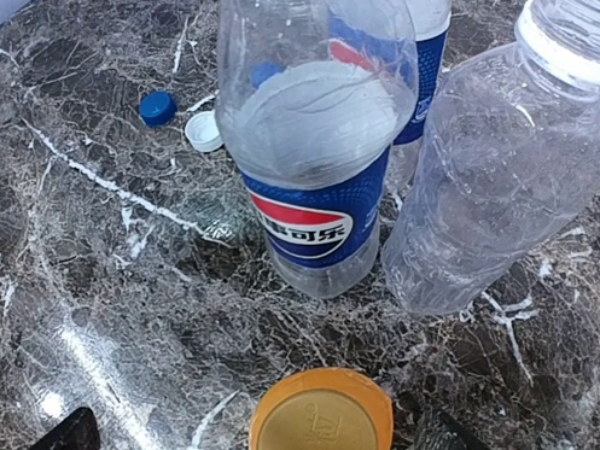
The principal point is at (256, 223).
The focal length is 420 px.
Input: How far is the blue Pepsi label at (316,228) from the closed-fingertip point along each camera axis (x forward, y right, z down)? Report x, y, z in cm, measured from the fingertips.
Output: (6.1, 2.3, -5.0)
